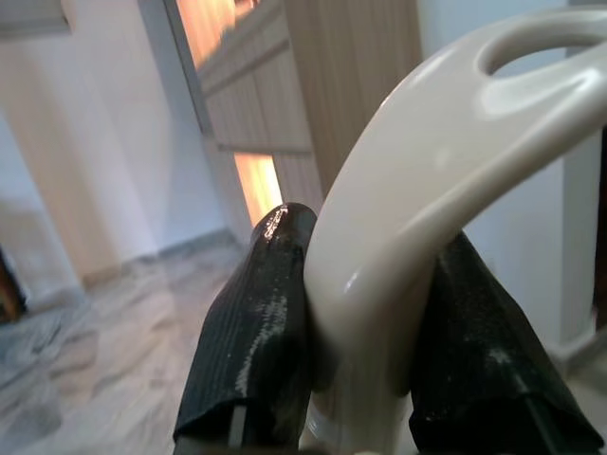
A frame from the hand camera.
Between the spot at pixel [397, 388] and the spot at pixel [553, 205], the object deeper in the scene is the spot at pixel [553, 205].
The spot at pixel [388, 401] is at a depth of 7.4cm.
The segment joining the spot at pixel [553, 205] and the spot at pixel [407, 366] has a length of 106.7cm.
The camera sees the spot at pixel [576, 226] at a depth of 93.7cm.
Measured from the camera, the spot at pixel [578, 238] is 95.1cm away.
